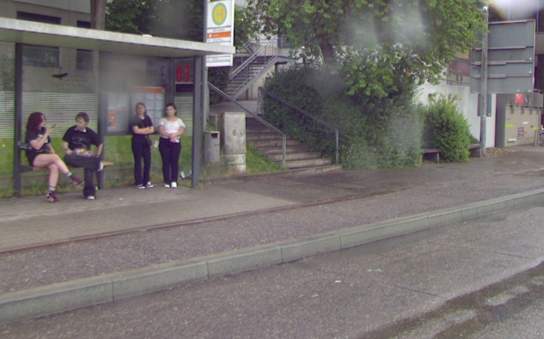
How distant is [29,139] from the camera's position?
8.90m

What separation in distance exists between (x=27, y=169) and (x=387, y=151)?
9.83 metres

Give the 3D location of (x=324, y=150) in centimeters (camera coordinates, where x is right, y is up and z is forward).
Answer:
(140, 51, 1557)

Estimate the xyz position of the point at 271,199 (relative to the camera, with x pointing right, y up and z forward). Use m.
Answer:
(-0.01, -0.48, 9.94)

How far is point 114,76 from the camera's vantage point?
1030 centimetres

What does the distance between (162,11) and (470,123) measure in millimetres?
11502

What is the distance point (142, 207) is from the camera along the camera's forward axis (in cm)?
876

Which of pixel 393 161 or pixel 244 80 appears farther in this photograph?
pixel 244 80

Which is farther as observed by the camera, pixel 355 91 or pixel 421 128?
pixel 421 128

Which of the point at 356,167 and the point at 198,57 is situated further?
the point at 356,167

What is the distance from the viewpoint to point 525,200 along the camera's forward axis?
35.6ft

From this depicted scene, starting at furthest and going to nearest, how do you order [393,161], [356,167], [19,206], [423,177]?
[393,161]
[356,167]
[423,177]
[19,206]

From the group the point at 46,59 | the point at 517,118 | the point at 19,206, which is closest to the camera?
the point at 19,206

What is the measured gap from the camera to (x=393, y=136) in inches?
650

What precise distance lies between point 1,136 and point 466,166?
505 inches

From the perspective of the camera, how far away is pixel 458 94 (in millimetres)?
21207

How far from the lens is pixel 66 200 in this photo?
8.97 m

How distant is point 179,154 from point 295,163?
288 cm

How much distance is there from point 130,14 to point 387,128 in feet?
29.1

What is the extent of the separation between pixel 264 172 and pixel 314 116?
133 inches

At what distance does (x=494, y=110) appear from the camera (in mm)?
25942

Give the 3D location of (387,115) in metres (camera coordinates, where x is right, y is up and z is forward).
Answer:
(3.15, 1.42, 15.86)

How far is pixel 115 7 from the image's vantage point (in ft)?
60.9
